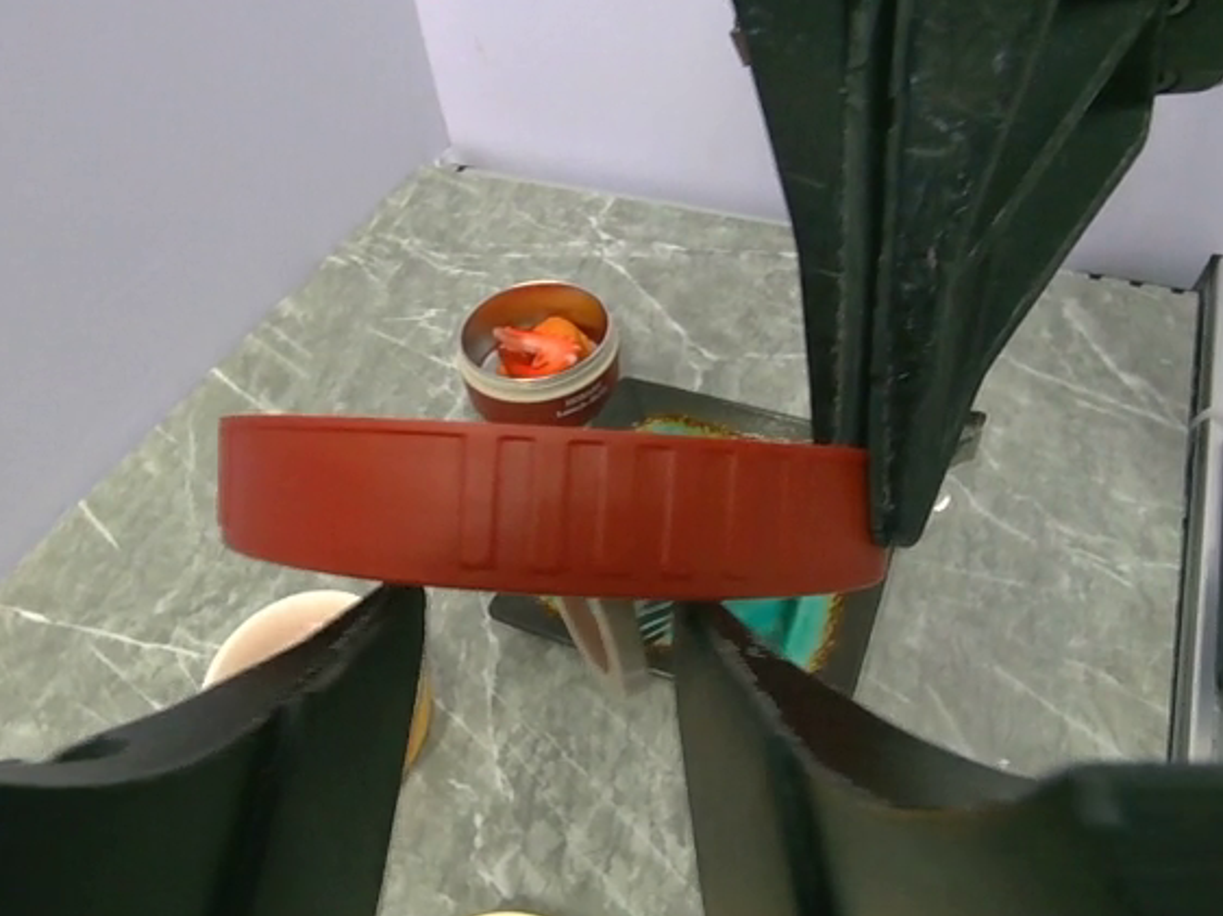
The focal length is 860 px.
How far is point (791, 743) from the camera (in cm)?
7.9
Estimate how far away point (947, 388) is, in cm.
11.8
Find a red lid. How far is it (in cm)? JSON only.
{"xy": [571, 512], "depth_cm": 10.0}
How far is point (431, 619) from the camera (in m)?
0.527
